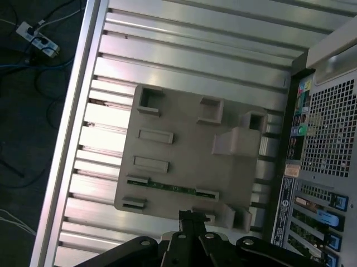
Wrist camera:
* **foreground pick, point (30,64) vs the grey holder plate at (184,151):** grey holder plate at (184,151)
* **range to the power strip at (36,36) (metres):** 1.140
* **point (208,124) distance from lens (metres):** 0.353
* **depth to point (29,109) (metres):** 1.158
